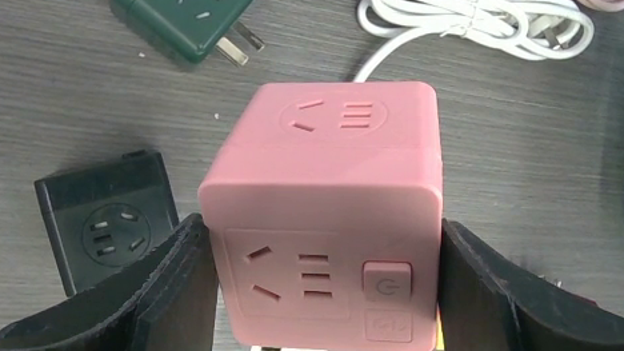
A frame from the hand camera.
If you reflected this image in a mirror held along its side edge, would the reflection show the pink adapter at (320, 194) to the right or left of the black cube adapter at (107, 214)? left
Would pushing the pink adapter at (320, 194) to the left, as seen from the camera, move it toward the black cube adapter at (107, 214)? yes
